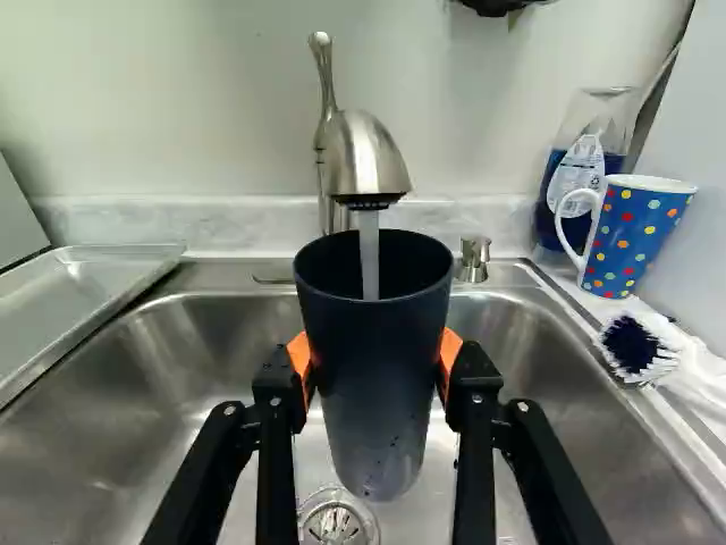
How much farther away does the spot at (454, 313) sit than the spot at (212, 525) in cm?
~28.2 cm

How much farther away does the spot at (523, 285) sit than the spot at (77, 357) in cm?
~10.6 cm

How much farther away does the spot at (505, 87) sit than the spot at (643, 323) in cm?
~14.7 cm

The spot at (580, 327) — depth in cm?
~30.2 cm

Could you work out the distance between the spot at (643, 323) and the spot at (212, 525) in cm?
~32.6 cm

